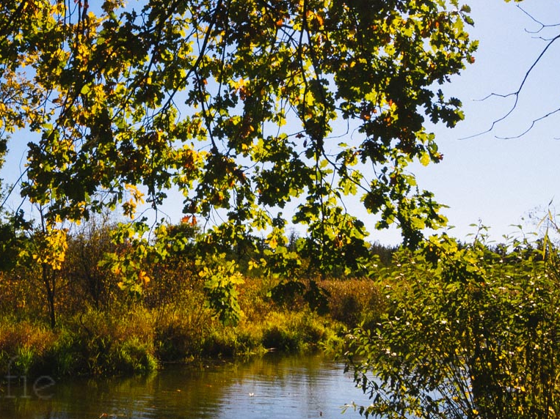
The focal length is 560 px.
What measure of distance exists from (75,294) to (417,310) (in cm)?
1574

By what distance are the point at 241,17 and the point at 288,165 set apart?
1.43m

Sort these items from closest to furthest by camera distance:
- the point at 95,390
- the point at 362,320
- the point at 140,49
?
1. the point at 140,49
2. the point at 362,320
3. the point at 95,390

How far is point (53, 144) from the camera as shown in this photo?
5048 millimetres

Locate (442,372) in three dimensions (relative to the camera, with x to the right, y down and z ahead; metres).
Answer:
(1.55, 1.59, 6.20)

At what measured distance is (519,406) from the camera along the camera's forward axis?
20.3 ft

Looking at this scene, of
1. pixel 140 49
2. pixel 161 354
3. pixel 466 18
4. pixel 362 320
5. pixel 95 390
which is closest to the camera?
pixel 140 49

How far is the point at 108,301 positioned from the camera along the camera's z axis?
19.4 m

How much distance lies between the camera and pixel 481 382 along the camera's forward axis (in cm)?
601

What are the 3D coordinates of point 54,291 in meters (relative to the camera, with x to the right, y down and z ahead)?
(-7.66, 2.81, 18.37)

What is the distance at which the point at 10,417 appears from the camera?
1028cm

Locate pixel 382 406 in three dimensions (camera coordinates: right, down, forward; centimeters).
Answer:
(100, 202, 641)

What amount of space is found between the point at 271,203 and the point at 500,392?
114 inches

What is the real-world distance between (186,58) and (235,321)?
8.46 ft

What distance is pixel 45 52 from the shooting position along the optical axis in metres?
5.29

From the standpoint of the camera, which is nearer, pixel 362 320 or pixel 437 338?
pixel 437 338

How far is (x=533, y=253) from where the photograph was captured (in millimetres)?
6600

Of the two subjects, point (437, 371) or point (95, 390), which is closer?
point (437, 371)

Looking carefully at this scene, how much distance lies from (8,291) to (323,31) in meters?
17.5

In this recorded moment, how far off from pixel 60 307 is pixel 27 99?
14.6 m

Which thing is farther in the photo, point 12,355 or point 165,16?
point 12,355

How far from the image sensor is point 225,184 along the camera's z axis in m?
4.82

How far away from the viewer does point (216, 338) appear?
1939 cm
